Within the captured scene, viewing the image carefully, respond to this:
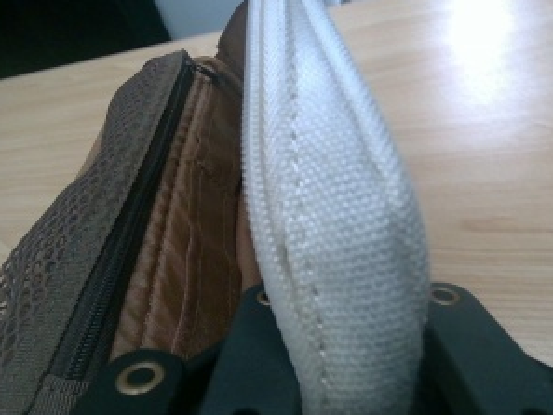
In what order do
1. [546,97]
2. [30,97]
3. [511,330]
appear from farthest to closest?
[30,97] → [546,97] → [511,330]

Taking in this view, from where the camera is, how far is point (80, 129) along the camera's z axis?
14.19 inches

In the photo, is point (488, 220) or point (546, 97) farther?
point (546, 97)

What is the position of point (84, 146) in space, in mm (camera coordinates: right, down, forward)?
(-155, -50, 335)

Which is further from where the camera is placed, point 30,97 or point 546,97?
point 30,97

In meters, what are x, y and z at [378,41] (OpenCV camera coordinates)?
(0.077, -0.125, 0.300)

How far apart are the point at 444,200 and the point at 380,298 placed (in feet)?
0.431

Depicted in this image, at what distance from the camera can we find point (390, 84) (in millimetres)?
258

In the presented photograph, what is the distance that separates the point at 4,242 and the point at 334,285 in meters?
0.282

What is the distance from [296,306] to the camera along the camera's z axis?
66 mm

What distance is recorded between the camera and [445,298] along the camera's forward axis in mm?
77

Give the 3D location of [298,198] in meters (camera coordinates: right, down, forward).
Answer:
(0.004, -0.002, 0.070)

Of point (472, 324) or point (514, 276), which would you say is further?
point (514, 276)

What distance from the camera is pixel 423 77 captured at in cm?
25.1

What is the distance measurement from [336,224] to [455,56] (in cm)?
23.9

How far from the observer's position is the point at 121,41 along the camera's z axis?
5.031 ft

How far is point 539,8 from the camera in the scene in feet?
0.863

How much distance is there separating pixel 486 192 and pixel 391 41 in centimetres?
16.6

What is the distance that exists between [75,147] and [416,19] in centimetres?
29.0

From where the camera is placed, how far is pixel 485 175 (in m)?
0.183

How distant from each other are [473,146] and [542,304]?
0.089 meters

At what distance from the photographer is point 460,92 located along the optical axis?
23.0 centimetres

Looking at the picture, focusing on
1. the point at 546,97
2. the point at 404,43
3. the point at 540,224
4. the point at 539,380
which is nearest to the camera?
the point at 539,380
